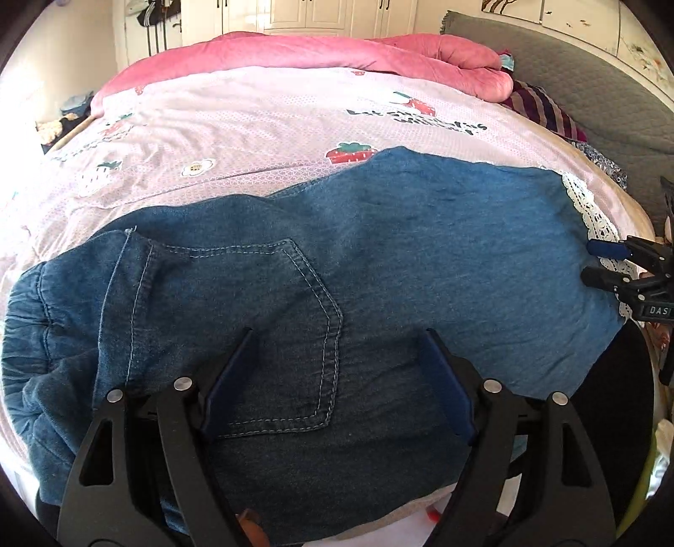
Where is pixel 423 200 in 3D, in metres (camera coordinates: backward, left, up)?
(-0.163, -0.058, 0.046)

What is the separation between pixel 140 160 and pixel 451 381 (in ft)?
1.10

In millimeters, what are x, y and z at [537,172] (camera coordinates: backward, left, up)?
(-211, -226, 108)

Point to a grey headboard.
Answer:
(568, 84)

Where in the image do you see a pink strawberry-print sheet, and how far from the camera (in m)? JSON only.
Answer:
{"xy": [252, 118], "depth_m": 0.279}

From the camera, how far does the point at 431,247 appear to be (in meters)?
0.14

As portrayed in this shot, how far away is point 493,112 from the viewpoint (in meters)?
0.46

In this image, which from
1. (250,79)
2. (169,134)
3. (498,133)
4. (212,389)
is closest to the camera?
(212,389)

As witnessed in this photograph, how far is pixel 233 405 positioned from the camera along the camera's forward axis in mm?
77

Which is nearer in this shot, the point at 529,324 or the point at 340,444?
the point at 340,444

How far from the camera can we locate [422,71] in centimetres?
59.0

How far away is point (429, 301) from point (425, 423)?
5.8 centimetres

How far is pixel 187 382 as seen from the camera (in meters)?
0.07

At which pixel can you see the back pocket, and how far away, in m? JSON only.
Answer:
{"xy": [269, 294], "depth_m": 0.110}

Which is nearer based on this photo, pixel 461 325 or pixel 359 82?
pixel 461 325

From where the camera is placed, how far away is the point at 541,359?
0.10 meters

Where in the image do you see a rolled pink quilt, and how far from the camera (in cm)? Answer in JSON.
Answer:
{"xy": [316, 50], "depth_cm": 50.5}

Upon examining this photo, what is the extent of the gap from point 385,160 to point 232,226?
0.386ft

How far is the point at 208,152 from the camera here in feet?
0.73

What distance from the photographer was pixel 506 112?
1.776 ft

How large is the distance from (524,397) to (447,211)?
132mm
